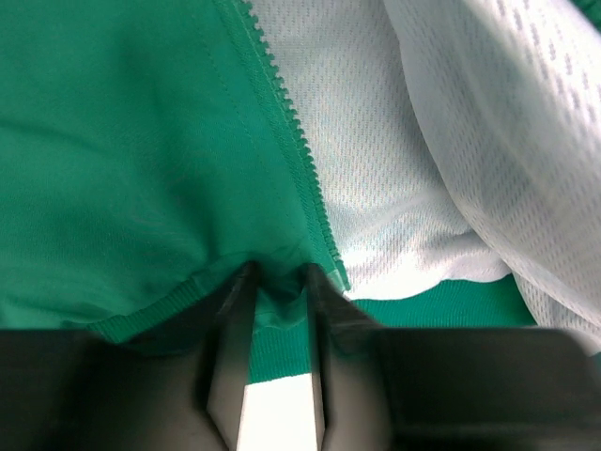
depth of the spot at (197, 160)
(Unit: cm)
11.6
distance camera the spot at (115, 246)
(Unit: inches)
4.9
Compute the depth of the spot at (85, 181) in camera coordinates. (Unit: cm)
11.3
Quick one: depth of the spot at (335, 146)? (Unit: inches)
5.2
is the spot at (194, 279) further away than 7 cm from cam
yes
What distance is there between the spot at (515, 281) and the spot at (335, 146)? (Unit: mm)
118
